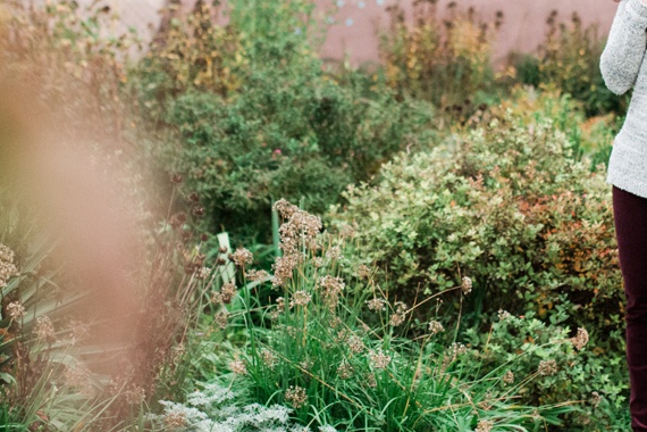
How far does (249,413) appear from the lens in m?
3.70

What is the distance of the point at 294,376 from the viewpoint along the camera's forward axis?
3.91 meters

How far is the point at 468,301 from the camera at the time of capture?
4.96m

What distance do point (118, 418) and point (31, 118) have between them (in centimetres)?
293

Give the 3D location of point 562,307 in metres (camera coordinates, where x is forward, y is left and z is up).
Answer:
(4.71, -0.98, -0.37)

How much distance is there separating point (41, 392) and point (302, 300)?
2.71 feet

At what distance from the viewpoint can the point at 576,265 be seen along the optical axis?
15.8 ft

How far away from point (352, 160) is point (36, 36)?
87.4 inches

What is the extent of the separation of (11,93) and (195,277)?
3.36 m

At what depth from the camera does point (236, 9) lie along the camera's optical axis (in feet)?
30.0

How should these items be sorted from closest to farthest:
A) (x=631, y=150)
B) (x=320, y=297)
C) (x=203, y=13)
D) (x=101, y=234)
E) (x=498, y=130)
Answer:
1. (x=101, y=234)
2. (x=631, y=150)
3. (x=320, y=297)
4. (x=498, y=130)
5. (x=203, y=13)

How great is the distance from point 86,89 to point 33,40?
3.01 feet

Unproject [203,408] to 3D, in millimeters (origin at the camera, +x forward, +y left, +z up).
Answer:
(3703, 367, -596)

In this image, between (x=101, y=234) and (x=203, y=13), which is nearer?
(x=101, y=234)

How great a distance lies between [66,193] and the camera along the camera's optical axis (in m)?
0.72

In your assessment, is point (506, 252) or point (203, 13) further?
point (203, 13)

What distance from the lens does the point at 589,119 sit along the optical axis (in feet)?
30.5

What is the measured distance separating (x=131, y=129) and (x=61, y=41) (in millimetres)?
2146

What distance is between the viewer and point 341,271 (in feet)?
15.0

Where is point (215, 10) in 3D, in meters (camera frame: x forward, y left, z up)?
(10.47, 0.96, 1.83)

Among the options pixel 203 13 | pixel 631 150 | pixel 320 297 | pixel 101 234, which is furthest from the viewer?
pixel 203 13

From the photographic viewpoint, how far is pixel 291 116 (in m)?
6.41
